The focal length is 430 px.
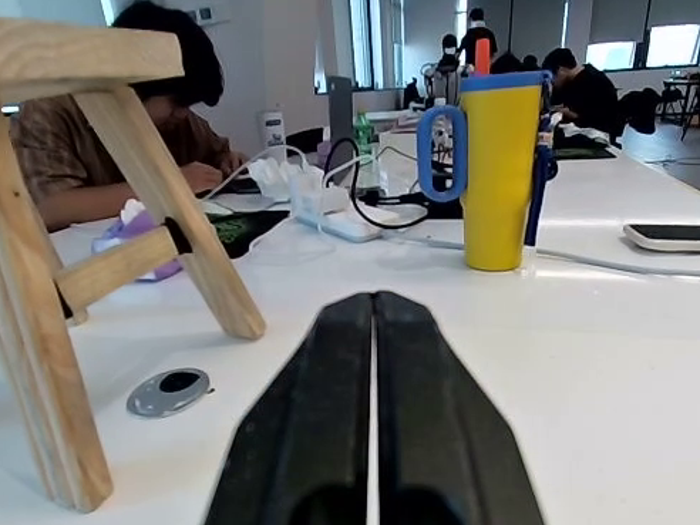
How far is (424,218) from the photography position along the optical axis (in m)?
0.720

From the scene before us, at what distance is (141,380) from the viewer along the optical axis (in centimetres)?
35.0

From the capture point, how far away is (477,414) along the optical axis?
6.2 centimetres

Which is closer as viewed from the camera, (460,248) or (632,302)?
(632,302)

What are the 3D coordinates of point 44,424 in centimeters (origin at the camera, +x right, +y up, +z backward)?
(-15.8, -8.4, -22.3)

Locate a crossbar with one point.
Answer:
[114,269]

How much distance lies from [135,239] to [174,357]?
5.39 inches

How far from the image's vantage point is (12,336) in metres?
0.218

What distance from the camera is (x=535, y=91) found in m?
0.428

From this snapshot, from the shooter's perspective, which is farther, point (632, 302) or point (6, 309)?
point (632, 302)

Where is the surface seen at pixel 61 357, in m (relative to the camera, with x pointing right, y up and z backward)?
(-0.149, -0.050, -0.225)

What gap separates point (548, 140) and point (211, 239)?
1.132 ft

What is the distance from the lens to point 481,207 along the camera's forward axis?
477 millimetres

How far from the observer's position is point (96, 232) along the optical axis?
82.6 cm

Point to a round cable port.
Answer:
(168, 391)

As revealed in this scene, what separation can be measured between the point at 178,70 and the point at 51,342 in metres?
0.188

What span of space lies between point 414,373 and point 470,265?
1.550 ft

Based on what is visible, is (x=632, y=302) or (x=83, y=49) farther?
(x=632, y=302)

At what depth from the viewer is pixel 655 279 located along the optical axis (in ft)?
1.450
